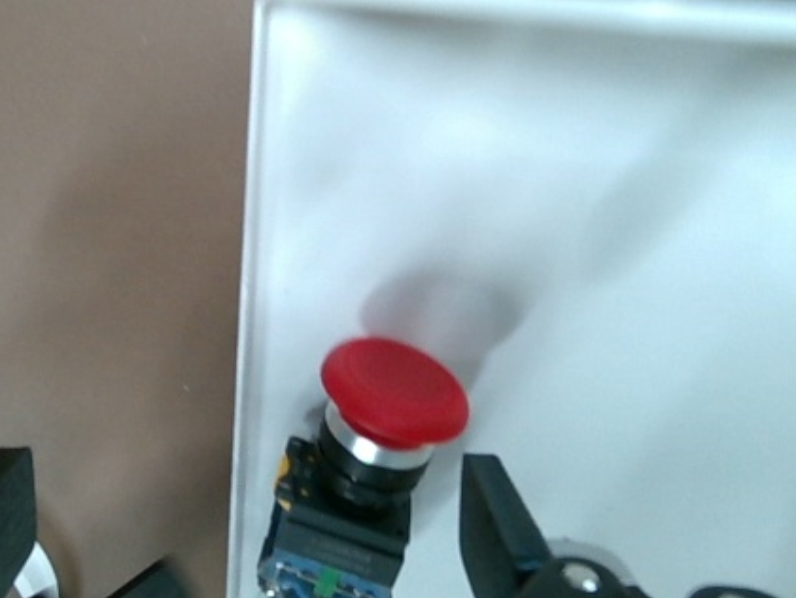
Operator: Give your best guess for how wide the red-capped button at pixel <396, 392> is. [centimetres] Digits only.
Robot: 2.7
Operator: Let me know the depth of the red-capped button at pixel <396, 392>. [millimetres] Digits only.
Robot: 181
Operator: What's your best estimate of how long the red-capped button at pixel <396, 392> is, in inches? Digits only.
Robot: 1.5
